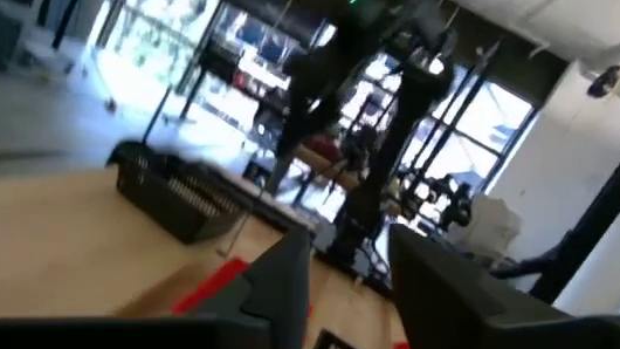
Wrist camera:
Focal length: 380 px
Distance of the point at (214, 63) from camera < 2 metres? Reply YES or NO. NO
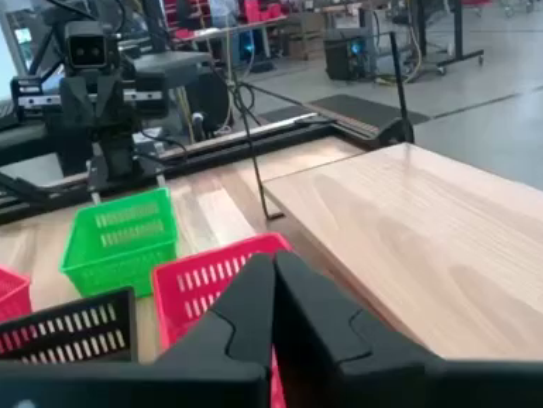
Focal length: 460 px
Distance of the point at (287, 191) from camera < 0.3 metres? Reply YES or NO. NO
